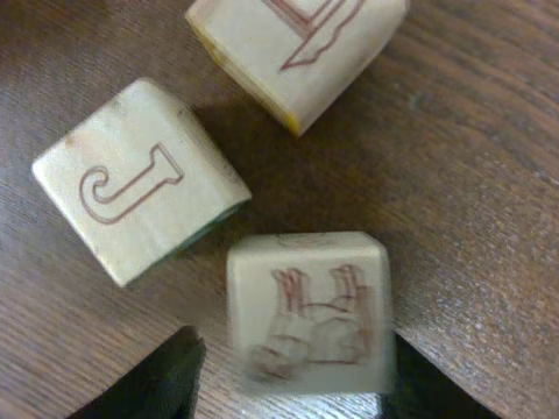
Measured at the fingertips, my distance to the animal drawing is 3 cm.
